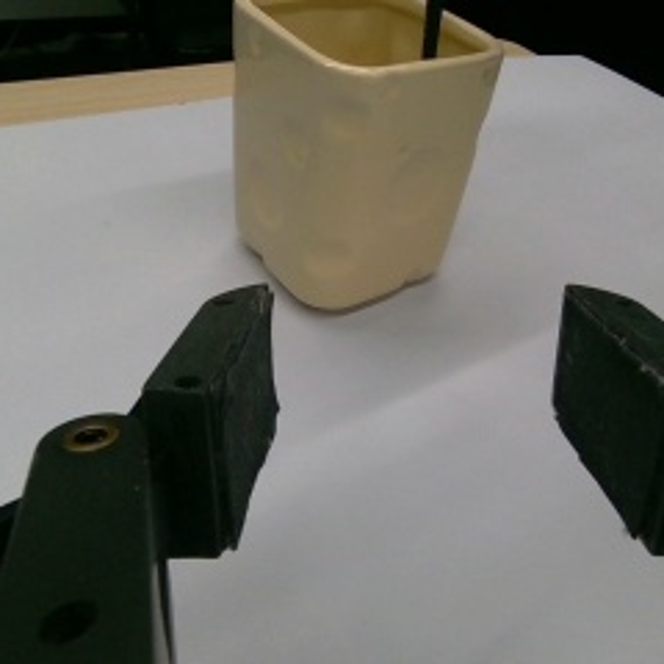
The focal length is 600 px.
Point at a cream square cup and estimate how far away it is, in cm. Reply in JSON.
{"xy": [358, 117], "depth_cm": 19.7}
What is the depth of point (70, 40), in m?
1.847
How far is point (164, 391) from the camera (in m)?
0.077
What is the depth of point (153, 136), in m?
0.353
